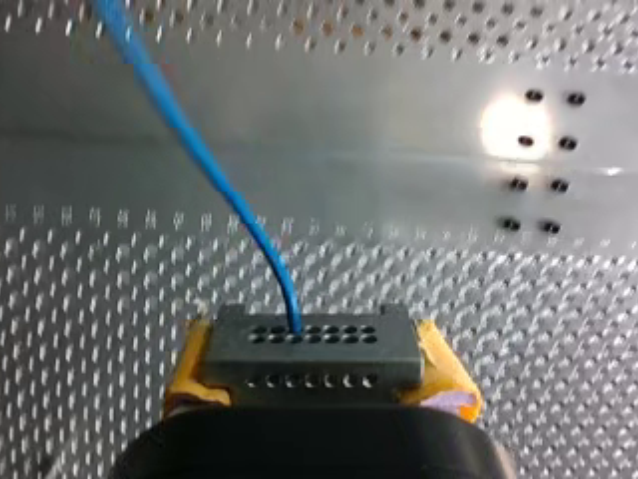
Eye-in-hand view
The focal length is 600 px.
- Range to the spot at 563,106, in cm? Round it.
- About 43cm from the camera.
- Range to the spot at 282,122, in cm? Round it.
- About 42cm from the camera.
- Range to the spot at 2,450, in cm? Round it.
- About 48cm from the camera.
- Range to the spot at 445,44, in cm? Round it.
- About 42cm from the camera.
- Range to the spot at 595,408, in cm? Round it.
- About 50cm from the camera.
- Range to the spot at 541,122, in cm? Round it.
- About 43cm from the camera.
